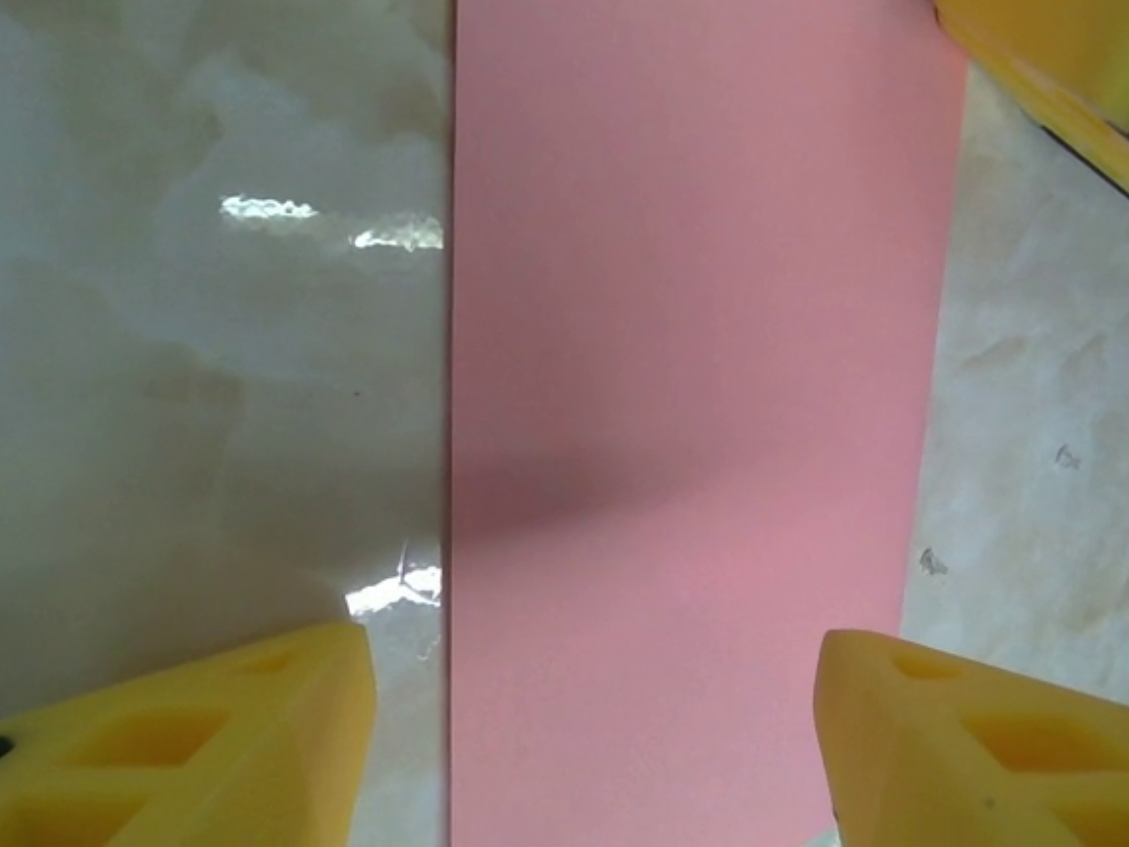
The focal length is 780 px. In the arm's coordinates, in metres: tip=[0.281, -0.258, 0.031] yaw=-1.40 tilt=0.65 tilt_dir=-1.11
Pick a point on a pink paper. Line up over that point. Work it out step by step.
Pink paper: at (709, 91)
Going straight down, the gripper lands at: (517, 594)
Gap right in the picture: about 0.030 m
Gap up in the picture: about 0.068 m
Picture right, in the arm's axes = (cos(yaw), sin(yaw)) = (cos(-1.40), sin(-1.40)) = (0.170, -0.985)
Picture up, in the arm's axes = (-sin(yaw), cos(yaw)) = (0.985, 0.170)
Move = gap right * picture right + gap up * picture up = 0.030 * (0.170, -0.985) + 0.068 * (0.985, 0.170) = (0.072, -0.018) m
Goal = tip + move = (0.281, -0.258) + (0.072, -0.018) = (0.353, -0.276) m
Length of the move = sqrt(0.072^2 + (-0.018)^2) = 0.074 m
Lined up before moving (within 0.02 m)? 0.074 >= 0.02, so no
